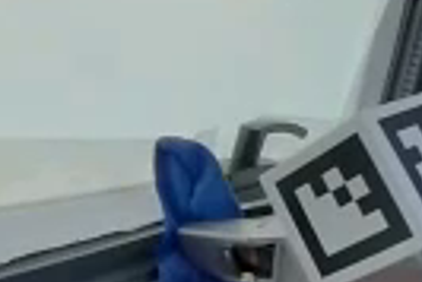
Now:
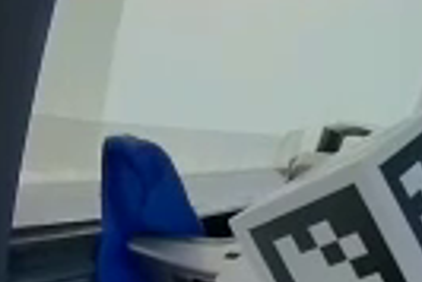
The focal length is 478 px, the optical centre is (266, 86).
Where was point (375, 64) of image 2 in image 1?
[302, 48]
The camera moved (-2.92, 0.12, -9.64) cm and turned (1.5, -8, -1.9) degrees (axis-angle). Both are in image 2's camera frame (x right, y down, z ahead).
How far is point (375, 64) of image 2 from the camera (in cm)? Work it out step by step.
Same point in image 1: (302, 48)
Lens distortion: small
Corrected for the turn = (302, 48) rotated by (-1.5, 8, 1.9) degrees = (371, 62)
Parallax in x = 371 - 375 = -4 px, too small to triangulate
Depth ≈ 64.4 cm
